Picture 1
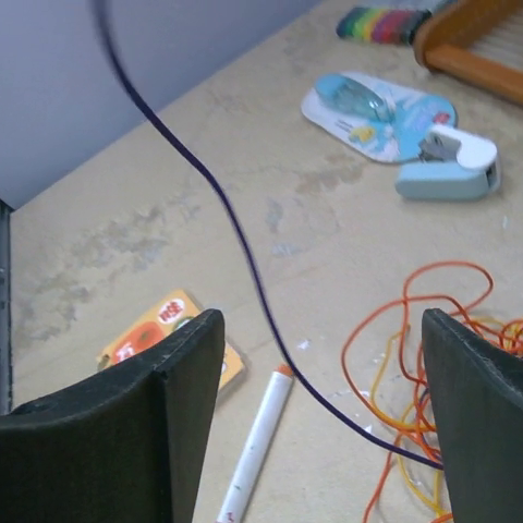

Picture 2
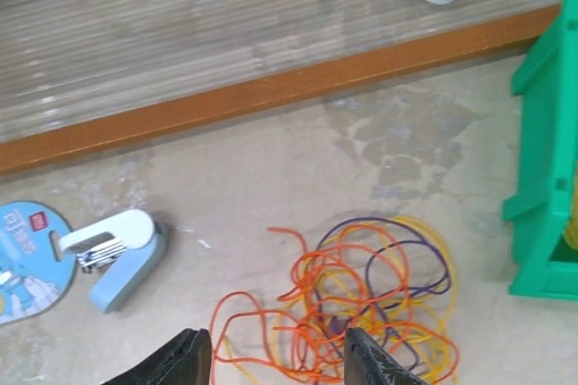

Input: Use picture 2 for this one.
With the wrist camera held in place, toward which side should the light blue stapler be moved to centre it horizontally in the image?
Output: right
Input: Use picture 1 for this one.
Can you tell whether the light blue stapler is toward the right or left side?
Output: right
